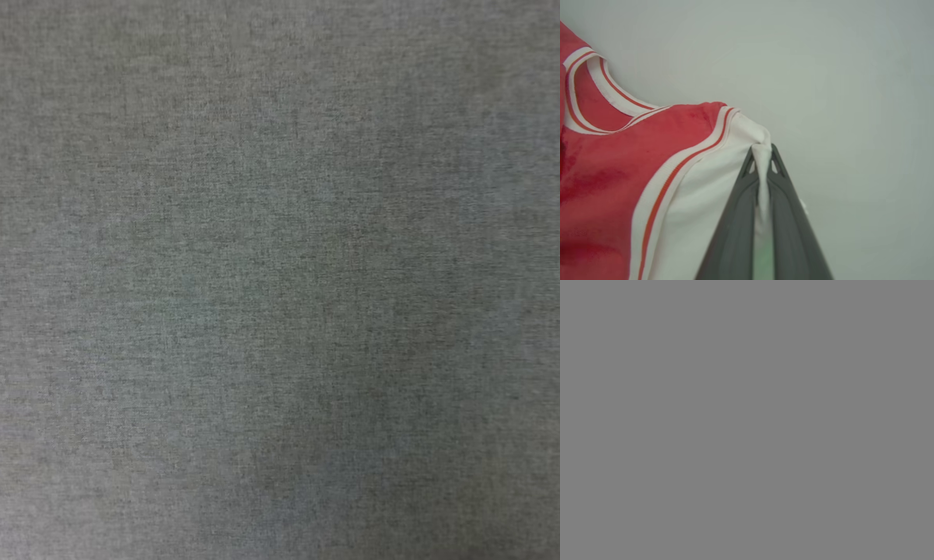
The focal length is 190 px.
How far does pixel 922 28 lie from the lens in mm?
150

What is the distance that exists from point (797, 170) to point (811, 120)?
62mm

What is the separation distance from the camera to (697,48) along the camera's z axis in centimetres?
20.7

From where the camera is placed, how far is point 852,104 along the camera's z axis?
0.188 metres

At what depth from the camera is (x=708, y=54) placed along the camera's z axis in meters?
0.208

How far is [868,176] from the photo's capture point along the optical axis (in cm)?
20.5

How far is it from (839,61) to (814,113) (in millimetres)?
57

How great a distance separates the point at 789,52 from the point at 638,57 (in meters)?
0.172

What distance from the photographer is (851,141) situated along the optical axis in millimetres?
204

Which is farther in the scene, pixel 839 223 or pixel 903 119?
pixel 839 223

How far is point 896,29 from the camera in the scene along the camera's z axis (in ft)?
0.509

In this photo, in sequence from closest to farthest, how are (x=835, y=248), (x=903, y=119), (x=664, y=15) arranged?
(x=903, y=119) < (x=664, y=15) < (x=835, y=248)

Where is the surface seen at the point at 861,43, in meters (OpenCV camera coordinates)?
(0.106, -0.090, 0.165)

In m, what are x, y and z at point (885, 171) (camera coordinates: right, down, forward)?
(0.156, 0.036, 0.200)

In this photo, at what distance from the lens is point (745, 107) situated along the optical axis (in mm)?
220

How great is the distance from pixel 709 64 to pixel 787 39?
86 millimetres

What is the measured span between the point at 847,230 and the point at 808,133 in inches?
4.96

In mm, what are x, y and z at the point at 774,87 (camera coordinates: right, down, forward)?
(31, -58, 206)

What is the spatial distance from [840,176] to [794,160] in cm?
5.6

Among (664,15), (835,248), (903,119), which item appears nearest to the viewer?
(903,119)

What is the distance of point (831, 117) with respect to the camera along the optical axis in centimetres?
20.2

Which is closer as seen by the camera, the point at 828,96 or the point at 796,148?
the point at 828,96
